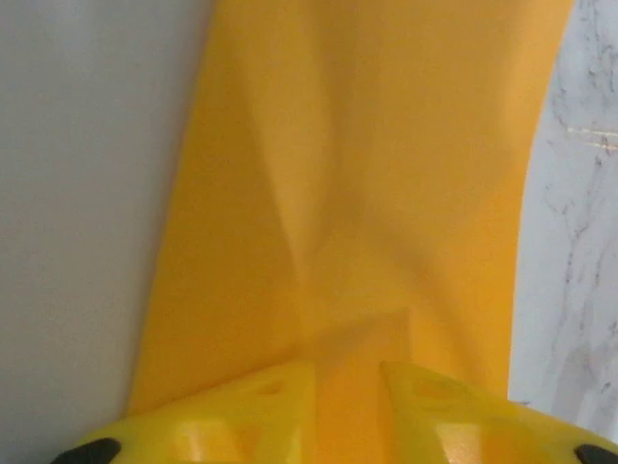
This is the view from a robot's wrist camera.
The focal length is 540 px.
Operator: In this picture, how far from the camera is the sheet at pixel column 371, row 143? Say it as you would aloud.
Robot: Nine centimetres.
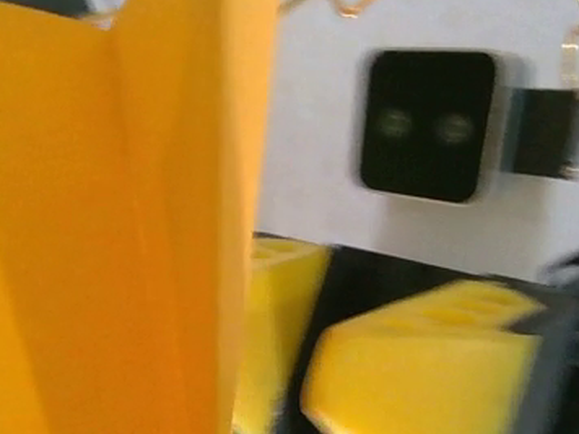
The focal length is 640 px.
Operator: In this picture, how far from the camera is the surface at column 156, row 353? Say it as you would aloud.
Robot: Fourteen centimetres.
